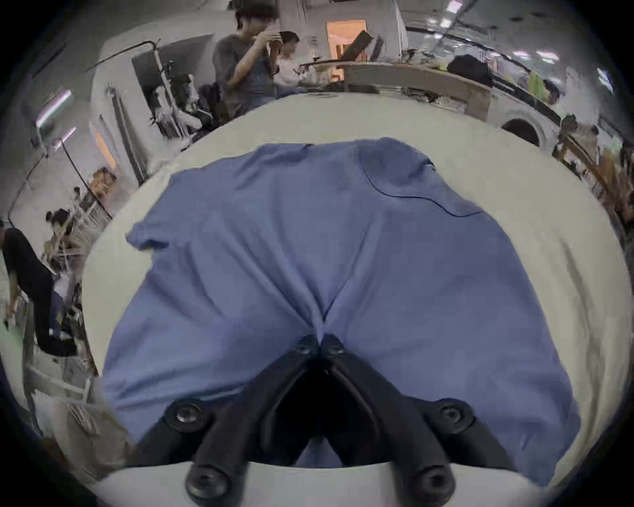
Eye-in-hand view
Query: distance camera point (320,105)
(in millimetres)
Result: 436 mm
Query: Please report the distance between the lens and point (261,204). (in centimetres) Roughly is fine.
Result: 16 cm
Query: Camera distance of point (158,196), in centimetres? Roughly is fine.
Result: 24 cm
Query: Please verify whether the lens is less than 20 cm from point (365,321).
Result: yes
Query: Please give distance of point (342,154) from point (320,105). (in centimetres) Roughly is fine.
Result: 42 cm
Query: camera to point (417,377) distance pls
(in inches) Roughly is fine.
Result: 3 in
